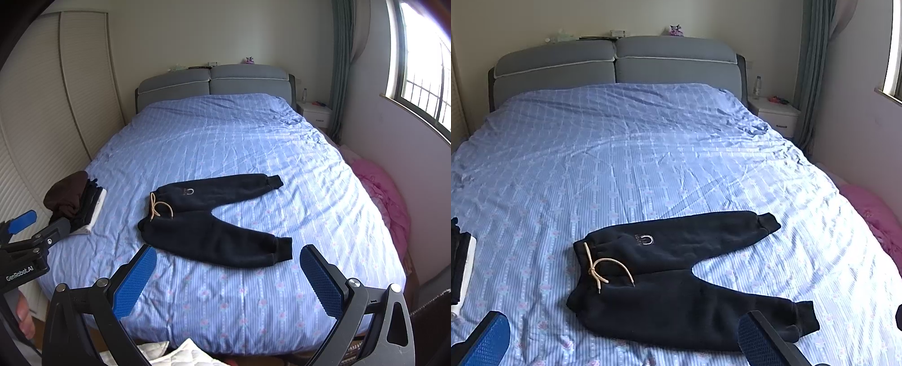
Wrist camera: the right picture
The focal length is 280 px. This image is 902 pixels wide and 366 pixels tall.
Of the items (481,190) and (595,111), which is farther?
(595,111)

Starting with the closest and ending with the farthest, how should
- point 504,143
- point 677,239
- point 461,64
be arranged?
point 677,239
point 504,143
point 461,64

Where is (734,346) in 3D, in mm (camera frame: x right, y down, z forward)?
(122, 295, 448)

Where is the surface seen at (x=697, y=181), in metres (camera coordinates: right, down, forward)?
(0.070, -0.005, 0.916)

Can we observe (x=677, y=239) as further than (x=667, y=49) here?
No

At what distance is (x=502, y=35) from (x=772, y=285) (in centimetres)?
237.5

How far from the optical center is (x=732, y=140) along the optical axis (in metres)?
1.268

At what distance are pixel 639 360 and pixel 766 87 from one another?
98.70 inches

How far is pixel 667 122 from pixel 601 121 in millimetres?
322

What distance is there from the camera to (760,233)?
2.318 feet

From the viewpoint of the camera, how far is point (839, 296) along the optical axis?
570 mm

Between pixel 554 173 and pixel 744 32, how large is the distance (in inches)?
80.70

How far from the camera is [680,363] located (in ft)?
1.405

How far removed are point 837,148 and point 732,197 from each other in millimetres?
1634

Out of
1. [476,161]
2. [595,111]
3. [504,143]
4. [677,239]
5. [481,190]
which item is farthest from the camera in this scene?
[595,111]

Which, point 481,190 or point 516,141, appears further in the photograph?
point 516,141

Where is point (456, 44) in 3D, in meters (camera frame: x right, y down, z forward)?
(-1.682, -1.295, 1.554)

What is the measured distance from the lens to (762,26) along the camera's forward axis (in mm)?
2085

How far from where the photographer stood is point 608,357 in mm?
413

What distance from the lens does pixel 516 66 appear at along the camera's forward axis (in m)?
1.642

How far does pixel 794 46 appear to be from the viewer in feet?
7.237

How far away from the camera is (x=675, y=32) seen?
1.993m

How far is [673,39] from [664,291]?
189.2 cm
